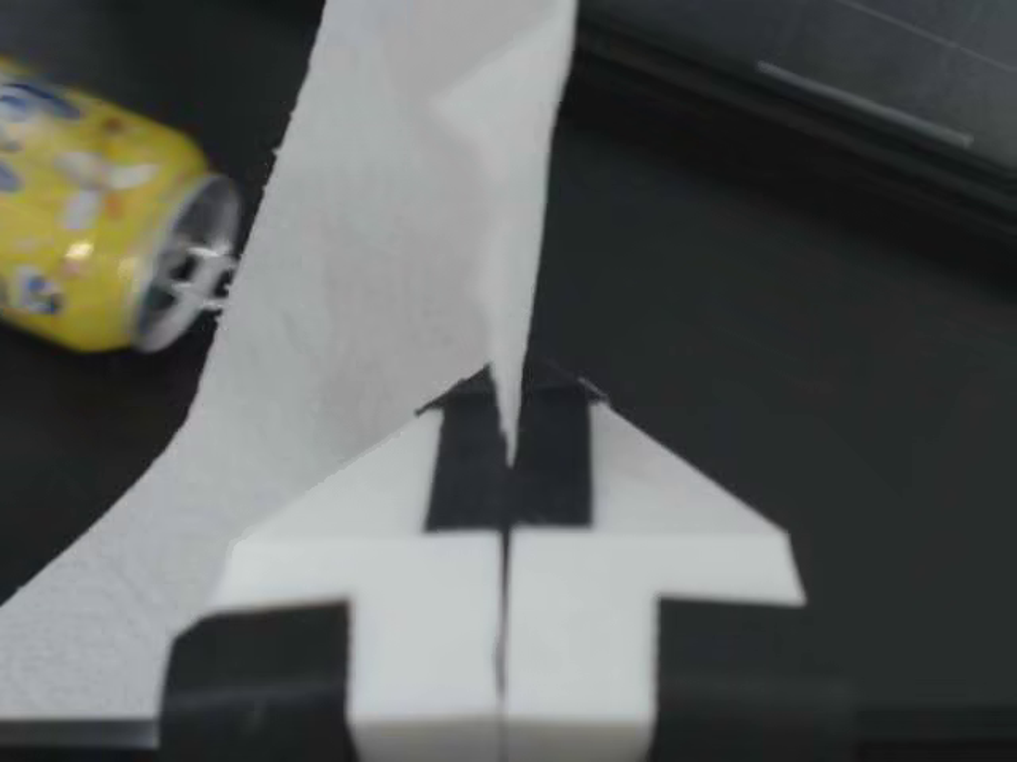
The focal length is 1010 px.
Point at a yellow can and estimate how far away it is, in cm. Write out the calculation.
Position in the image: (118, 218)
Edges: (119, 108), (119, 346)
Size in pixels = 346 - 108 = 238 px
Real size ≈ 6.4 cm
Distance from the camera = focal length · real size / size in pixels = 1010 · 6.4 / 238 = 27.2 cm
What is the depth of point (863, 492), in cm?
30.9
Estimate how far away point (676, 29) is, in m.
0.391
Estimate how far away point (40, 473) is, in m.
0.273
